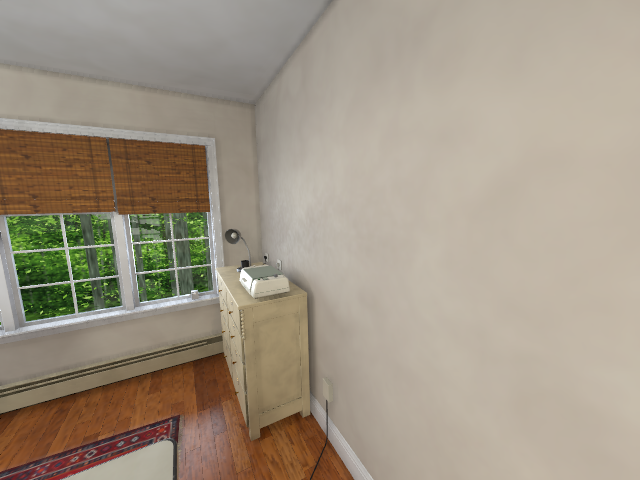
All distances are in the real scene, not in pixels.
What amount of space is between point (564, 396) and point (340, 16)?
1.569 metres

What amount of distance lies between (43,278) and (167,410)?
34.697 feet

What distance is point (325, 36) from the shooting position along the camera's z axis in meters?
1.300

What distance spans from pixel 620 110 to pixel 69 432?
9.759 feet

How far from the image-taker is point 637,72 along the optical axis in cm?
45.0

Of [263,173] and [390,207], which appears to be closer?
[390,207]

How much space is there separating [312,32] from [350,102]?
59.5 centimetres

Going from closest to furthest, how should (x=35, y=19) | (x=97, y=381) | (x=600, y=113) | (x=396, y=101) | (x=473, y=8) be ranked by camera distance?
(x=600, y=113) < (x=473, y=8) < (x=396, y=101) < (x=35, y=19) < (x=97, y=381)

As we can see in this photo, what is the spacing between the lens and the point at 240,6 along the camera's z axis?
1.248 meters

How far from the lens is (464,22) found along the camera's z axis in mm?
699

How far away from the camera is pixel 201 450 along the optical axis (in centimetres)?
157.6

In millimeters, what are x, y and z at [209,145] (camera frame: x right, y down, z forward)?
(-999, -854, 2323)

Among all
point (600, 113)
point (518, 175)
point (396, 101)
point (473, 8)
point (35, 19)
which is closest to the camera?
point (600, 113)

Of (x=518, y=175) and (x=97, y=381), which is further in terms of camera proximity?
(x=97, y=381)

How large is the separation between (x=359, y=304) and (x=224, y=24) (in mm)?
1625

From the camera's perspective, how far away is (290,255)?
1.985 meters

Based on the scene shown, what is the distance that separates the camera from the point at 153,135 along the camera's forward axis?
6.942 ft

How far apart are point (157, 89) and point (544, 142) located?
259.6cm

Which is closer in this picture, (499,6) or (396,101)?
(499,6)

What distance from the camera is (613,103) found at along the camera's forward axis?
477mm

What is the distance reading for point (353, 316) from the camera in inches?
50.94

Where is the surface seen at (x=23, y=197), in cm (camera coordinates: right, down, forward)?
(-206.5, -29.6, 178.9)

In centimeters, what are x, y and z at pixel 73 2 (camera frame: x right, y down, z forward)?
(-115.5, -111.3, 120.4)
